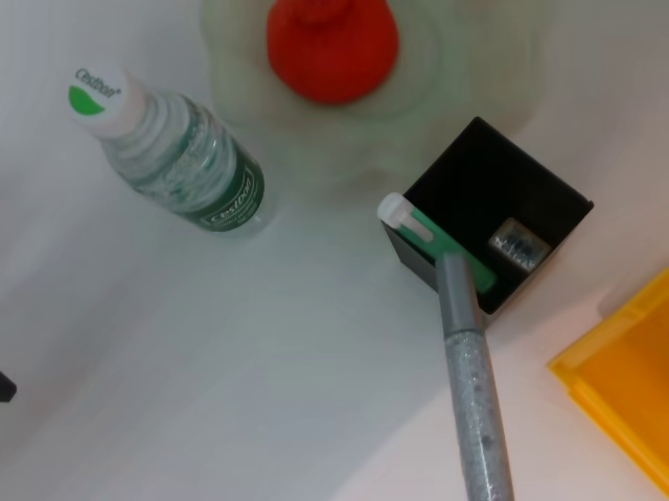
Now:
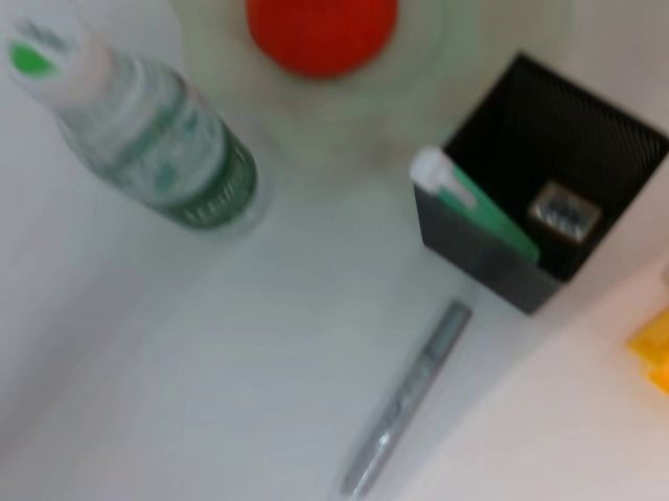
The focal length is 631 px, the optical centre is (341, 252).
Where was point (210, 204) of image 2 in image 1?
[222, 213]
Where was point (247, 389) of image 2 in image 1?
[238, 367]
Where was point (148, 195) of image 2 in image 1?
[169, 203]
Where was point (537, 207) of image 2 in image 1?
[497, 239]
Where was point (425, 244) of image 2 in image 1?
[400, 260]
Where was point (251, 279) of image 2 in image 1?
[251, 274]
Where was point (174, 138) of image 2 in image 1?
[192, 161]
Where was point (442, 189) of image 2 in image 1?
[402, 227]
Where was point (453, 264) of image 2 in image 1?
[422, 280]
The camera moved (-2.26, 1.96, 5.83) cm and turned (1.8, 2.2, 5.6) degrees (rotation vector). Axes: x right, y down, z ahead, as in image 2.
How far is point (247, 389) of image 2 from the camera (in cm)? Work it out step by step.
Same point in image 1: (238, 367)
Lens distortion: small
With the camera's turn undone = (238, 367) rotated by (-1.8, -2.2, -5.6) degrees = (225, 399)
Shift in x = 225 - 247 = -22 px
Pixels from centre = 225 - 341 = -116 px
Depth = (focal length * move right - pixels from centre * move ahead) / shift = (631 * (-2.26) - (-116) * 5.83) / (-22) = (-1426.06 - (-676.28)) / (-22) = -749.78 / (-22) = 34.1 cm
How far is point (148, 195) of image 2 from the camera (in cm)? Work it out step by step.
Same point in image 1: (169, 203)
Lens distortion: small
With the camera's turn undone = (169, 203) rotated by (-1.8, -2.2, -5.6) degrees = (140, 241)
Shift in y = 241 - 195 = 46 px
Pixels from centre = 241 - 252 = -11 px
Depth = (focal length * move down - pixels from centre * move ahead) / shift = (631 * 1.96 - (-11) * 5.83) / 46 = (1236.76 - (-64.13)) / 46 = 1300.89 / 46 = 28.3 cm
